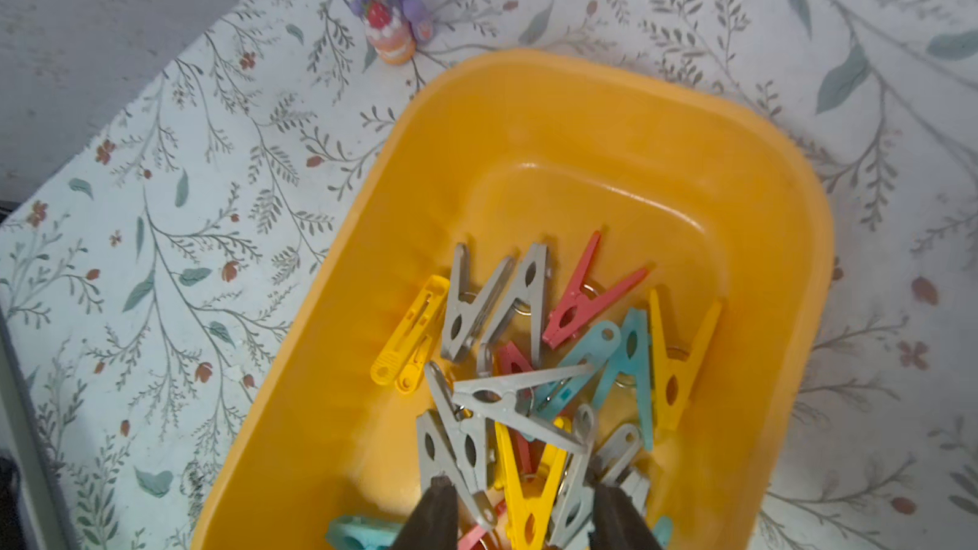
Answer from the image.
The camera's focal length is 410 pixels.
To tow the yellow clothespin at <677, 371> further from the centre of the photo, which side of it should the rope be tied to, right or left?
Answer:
right
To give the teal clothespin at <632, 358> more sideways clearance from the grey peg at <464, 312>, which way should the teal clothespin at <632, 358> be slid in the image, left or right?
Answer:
right
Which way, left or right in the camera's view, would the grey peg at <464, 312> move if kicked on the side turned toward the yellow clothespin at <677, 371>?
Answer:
left
